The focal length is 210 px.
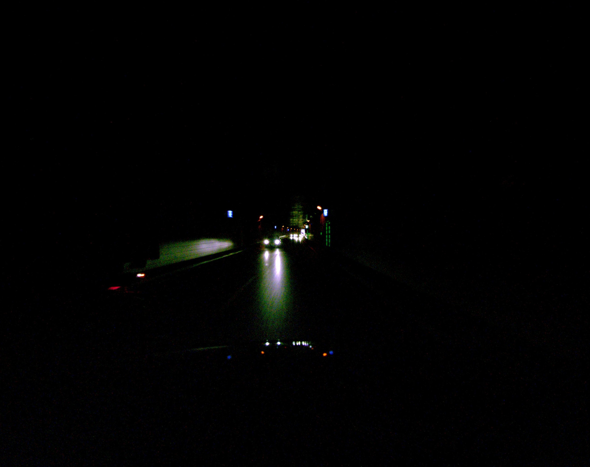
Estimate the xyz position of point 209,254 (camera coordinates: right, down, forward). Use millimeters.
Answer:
(-6018, 1286, 14448)

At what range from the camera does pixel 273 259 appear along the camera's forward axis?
1364cm

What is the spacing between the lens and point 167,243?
973 centimetres

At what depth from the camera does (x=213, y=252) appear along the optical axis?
49.4 ft

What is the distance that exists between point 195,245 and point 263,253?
6488 millimetres

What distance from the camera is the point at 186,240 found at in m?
11.4

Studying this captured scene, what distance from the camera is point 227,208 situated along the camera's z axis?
17780 millimetres

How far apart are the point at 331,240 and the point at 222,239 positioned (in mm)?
8951

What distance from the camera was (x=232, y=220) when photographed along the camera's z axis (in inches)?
766

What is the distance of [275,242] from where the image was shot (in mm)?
24064

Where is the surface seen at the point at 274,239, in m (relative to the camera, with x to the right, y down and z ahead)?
(-2.59, 0.48, 24.40)

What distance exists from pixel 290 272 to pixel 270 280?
163cm

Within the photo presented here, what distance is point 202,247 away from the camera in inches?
526

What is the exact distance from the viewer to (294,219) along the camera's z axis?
4547 cm

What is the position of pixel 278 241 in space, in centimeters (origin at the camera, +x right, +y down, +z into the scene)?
(-212, 69, 2440)
